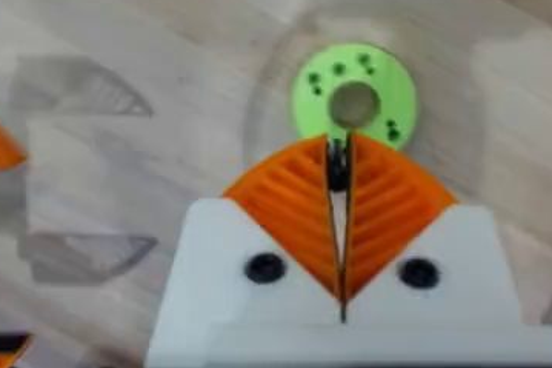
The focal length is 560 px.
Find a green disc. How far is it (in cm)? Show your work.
Position in the image: (354, 93)
Edge pixels: (294, 86), (415, 100)
Apparent size = sqrt((415 - 294)**2 + (100 - 86)**2) = 122 px
Physical size ~ 8.6 cm
Distance from the camera = focal length * physical size / apparent size = 560 * 8.6 / 122 = 39.5 cm
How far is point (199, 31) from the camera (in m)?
0.413
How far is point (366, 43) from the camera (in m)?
0.411
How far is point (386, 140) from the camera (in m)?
0.406
